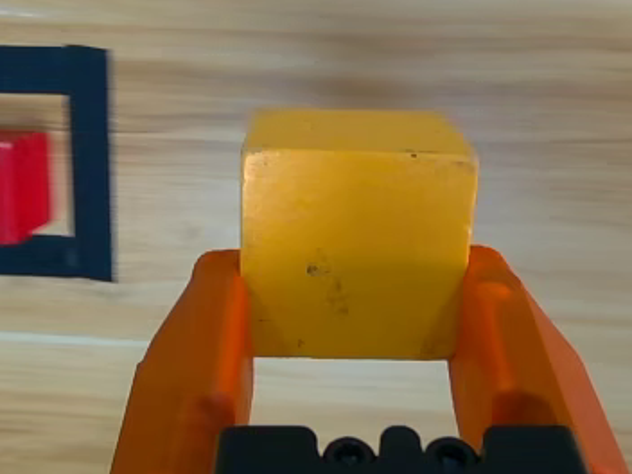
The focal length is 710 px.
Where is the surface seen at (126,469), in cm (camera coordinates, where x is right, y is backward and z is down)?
(-2.4, -9.0, 3.0)

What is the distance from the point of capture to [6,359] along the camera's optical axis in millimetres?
331

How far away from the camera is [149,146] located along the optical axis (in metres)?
0.302

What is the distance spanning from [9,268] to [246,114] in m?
0.131

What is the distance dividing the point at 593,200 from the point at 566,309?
5.0 cm

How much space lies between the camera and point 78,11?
290mm

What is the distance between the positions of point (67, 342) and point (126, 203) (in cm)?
7.4

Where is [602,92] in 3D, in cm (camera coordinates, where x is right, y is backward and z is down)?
(11.7, -28.6, -5.9)

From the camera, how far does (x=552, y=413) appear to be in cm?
9.6

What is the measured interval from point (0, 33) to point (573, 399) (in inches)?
11.01

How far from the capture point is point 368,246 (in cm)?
12.5

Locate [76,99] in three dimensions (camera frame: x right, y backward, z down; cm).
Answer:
(-10.2, -29.9, -5.8)

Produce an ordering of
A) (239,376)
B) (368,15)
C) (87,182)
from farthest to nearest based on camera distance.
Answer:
(87,182) > (368,15) > (239,376)

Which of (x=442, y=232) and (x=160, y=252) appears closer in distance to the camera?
(x=442, y=232)

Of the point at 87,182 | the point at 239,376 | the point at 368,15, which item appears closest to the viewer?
the point at 239,376

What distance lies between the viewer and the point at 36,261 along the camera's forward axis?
1.044 feet

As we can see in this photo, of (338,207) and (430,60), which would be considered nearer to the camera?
(338,207)

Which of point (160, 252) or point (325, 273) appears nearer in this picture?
point (325, 273)

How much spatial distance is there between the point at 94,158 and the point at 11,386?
0.120 metres

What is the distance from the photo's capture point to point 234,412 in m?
0.101

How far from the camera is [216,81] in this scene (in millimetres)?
294

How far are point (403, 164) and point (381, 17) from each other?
18.1 centimetres

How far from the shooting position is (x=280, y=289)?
128mm
